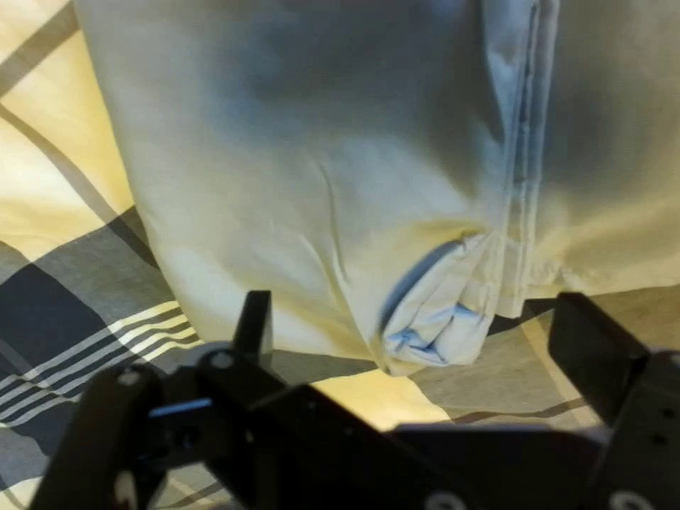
Query: How much depth separates the spot at pixel (503, 489) from the t-shirt near (250, 212)?
Result: 5.9 inches.
Query: Give the 3D distance separating the spot at pixel (428, 76) and the t-shirt near (250, 212).
Result: 3.8 inches.
Query: The spot at pixel (507, 190) and the spot at pixel (547, 312): which of them is farther from the lens?
Result: The spot at pixel (547, 312).
Query: Length of the straight line joining the spot at pixel (547, 312) and the spot at pixel (600, 377)?
Result: 5.7 inches.
Query: Less than 14 inches between the lens and the spot at pixel (557, 265)?
Result: Yes.
Query: Give the depth of the spot at pixel (428, 76) relative to the camera.
Result: 7.1 inches.
Query: Find the distance between the spot at pixel (600, 377) and the camera.
Result: 5.4 inches.
Query: Compute the depth of the spot at pixel (189, 224) in camera coordinates.
Result: 9.4 inches.
